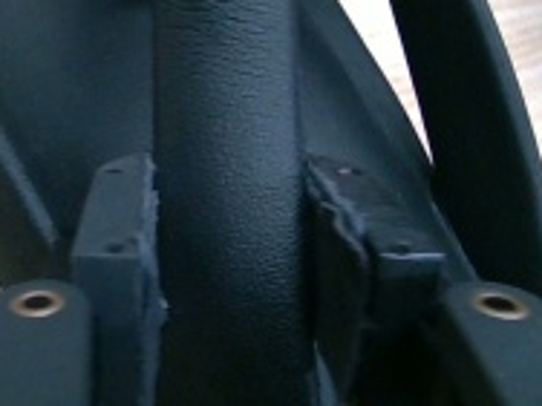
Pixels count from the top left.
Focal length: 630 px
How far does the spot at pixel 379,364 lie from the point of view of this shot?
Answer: 8.2 centimetres.
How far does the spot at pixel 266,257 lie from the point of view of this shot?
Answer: 8.8 centimetres.
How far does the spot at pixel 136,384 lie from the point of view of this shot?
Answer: 7.6 centimetres.
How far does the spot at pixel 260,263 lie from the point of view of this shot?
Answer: 8.8 centimetres.
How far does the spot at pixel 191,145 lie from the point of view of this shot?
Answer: 8.8 centimetres.
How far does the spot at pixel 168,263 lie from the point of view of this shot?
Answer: 8.8 centimetres.
